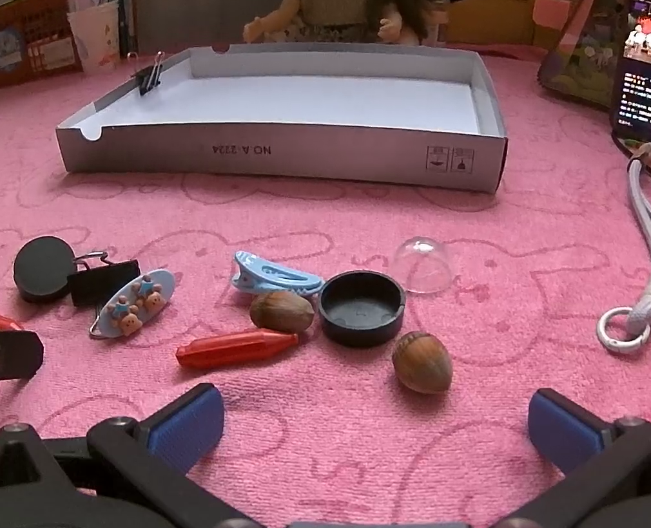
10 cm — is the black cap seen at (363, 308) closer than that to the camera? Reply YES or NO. NO
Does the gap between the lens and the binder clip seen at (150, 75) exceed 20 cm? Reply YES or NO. YES
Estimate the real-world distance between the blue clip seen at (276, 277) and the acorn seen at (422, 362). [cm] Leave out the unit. 7.2
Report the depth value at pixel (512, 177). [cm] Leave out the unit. 28.4
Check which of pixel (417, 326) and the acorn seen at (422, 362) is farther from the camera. pixel (417, 326)
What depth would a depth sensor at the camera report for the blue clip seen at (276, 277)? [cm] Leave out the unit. 19.6
